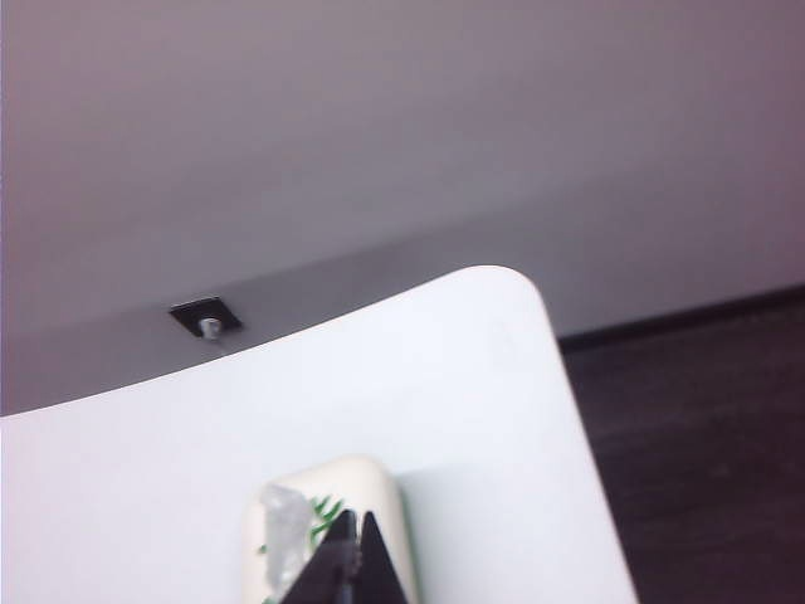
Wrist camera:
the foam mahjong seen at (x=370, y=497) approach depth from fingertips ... 14.5 cm
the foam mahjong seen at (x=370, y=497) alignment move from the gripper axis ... 1.5 cm to the left; 17.0 cm down
